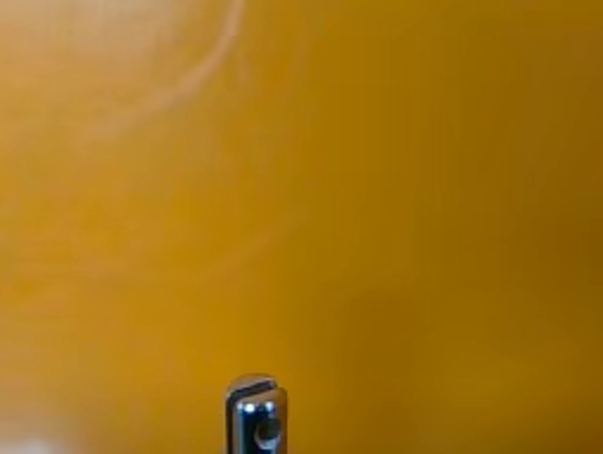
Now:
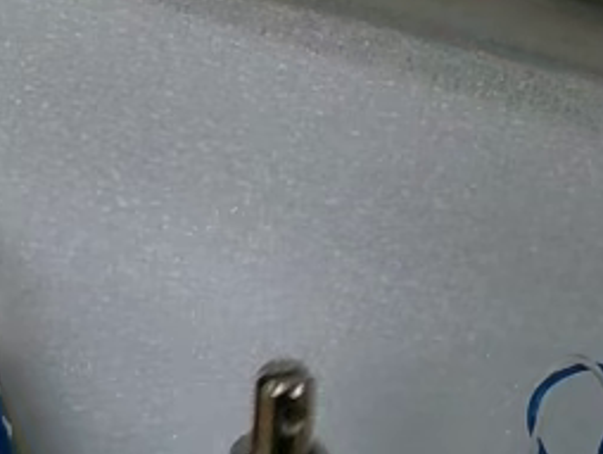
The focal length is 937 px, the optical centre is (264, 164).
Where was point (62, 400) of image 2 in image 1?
out of view
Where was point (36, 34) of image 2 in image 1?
out of view
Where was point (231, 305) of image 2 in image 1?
out of view
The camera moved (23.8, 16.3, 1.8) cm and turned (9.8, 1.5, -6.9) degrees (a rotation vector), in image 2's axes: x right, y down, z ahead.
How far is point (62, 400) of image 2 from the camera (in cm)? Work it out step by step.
Match in image 1: out of view, so can't triangulate
Estimated depth ≈ 12.9 cm
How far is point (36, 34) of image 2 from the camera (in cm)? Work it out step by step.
Match in image 1: out of view, so can't triangulate
Estimated depth ≈ 12.4 cm
